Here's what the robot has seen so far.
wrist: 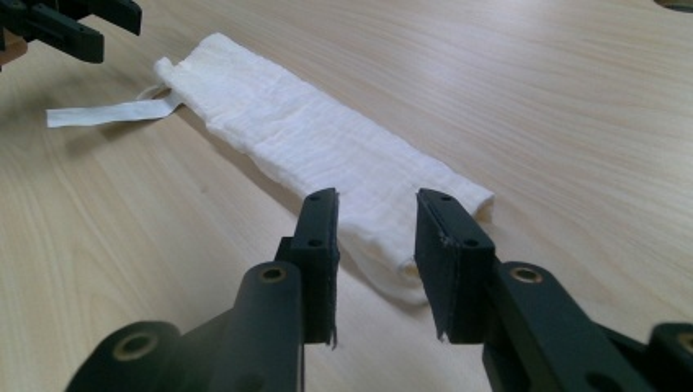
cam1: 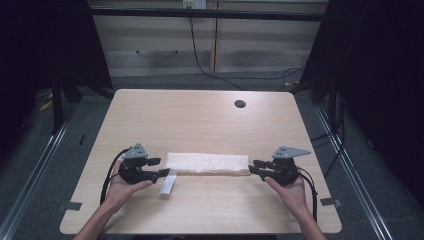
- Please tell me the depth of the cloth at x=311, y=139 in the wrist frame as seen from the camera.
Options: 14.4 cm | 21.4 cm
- 21.4 cm
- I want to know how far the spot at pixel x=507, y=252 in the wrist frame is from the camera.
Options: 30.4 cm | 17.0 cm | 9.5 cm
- 17.0 cm
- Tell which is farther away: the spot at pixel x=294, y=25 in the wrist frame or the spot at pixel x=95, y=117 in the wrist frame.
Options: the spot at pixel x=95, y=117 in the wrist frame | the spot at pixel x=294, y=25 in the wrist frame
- the spot at pixel x=294, y=25 in the wrist frame
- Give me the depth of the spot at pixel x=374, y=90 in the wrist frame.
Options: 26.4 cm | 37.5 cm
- 26.4 cm
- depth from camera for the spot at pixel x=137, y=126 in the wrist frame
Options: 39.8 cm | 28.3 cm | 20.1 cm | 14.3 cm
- 28.3 cm
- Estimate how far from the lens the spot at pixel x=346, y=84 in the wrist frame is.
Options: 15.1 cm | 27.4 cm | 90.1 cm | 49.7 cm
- 27.4 cm
